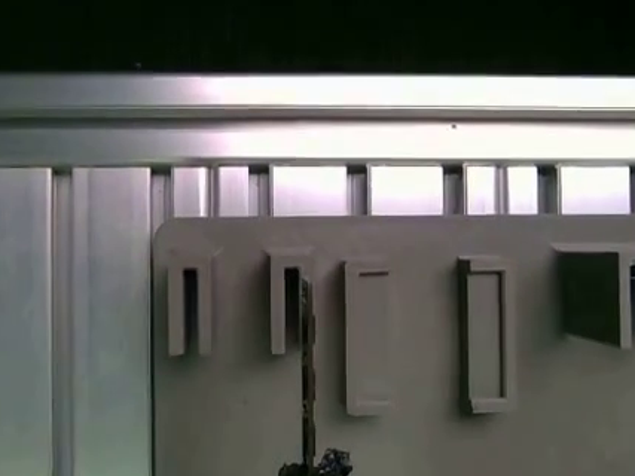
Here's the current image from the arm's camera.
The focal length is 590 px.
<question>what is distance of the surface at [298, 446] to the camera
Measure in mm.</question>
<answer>229 mm.</answer>
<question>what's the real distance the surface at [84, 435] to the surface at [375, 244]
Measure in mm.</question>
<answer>138 mm.</answer>
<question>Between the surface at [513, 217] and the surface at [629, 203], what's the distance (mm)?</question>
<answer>54 mm.</answer>
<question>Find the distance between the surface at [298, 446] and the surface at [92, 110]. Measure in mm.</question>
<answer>155 mm.</answer>
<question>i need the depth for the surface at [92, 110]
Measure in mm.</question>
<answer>227 mm.</answer>
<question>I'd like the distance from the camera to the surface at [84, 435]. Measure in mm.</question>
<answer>226 mm.</answer>
